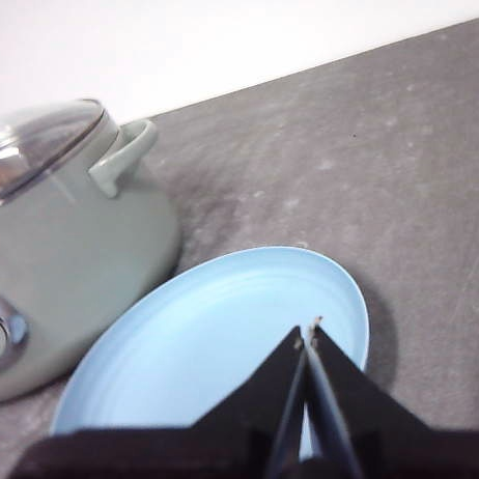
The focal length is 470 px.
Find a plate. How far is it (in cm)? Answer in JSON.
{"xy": [196, 337], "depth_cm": 32.7}
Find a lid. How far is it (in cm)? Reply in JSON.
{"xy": [11, 147], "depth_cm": 42.1}
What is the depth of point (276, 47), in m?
0.756
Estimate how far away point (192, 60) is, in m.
0.801
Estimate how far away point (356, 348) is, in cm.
26.1
